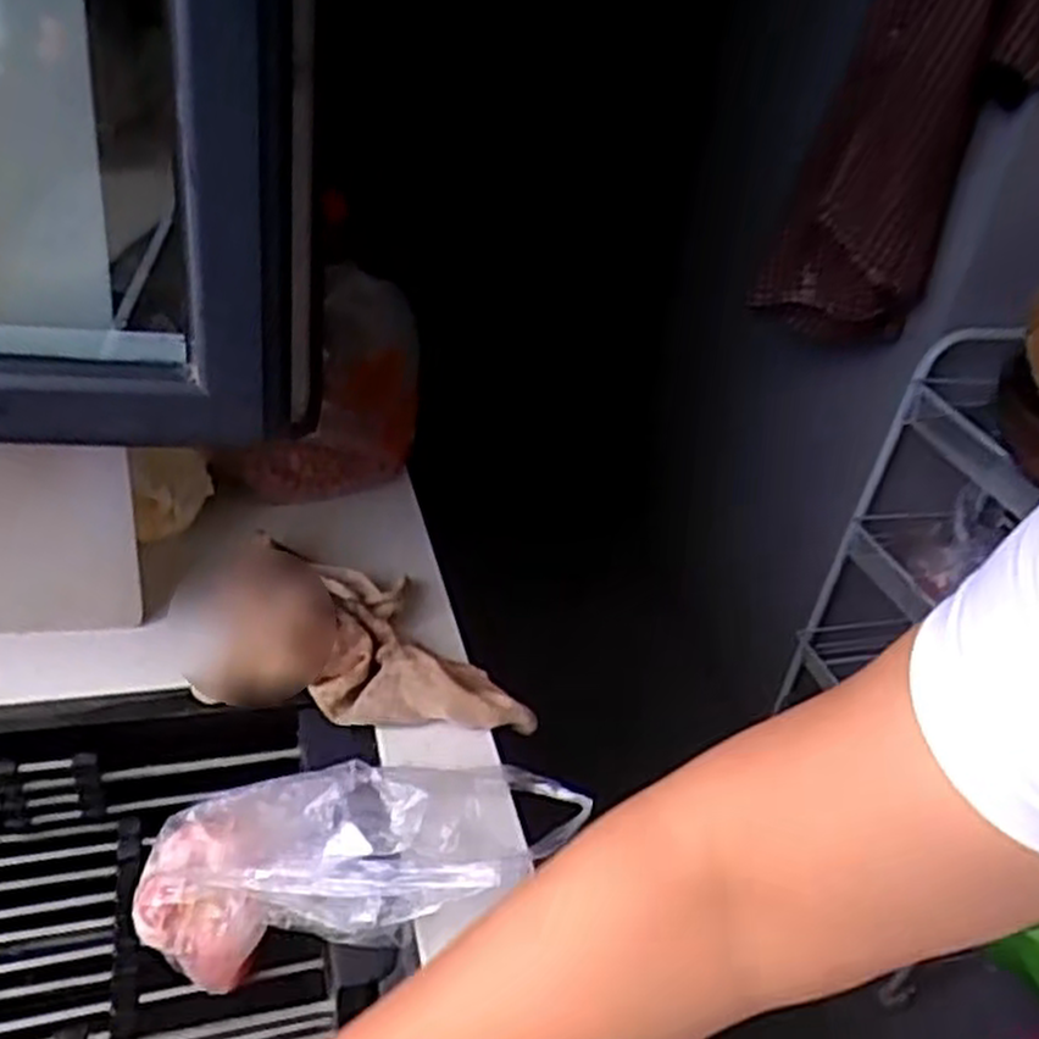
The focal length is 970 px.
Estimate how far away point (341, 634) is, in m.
0.623
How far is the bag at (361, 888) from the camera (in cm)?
54.5
